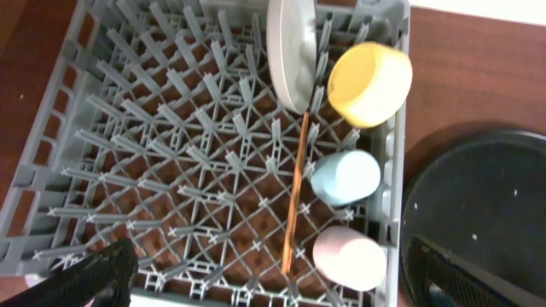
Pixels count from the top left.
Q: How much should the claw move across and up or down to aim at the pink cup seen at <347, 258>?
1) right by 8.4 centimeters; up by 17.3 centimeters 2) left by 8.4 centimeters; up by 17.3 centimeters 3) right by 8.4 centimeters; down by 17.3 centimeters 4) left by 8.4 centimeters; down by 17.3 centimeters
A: 3
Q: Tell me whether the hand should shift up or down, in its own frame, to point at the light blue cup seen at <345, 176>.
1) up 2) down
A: 2
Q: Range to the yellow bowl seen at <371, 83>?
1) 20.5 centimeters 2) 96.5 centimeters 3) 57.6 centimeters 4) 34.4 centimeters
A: 4
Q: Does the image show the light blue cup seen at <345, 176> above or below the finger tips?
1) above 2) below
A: 1
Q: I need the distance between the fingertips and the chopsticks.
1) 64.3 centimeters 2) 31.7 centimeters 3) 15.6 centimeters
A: 2
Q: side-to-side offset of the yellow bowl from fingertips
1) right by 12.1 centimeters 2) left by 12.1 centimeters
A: 1
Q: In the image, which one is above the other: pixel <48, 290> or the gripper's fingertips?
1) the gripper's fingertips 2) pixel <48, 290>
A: 1
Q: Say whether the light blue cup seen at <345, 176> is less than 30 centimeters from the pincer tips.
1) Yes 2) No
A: 1
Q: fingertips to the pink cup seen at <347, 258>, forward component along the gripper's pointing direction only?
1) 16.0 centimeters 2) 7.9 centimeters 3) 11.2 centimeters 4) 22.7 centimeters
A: 1
